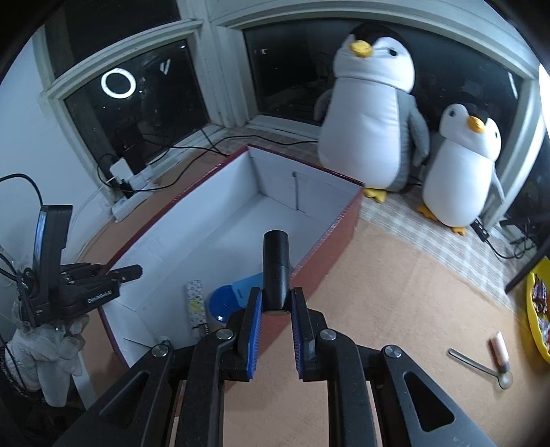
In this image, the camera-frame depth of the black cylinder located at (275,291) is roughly 11.9 cm.
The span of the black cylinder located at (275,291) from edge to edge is 1.6 cm.
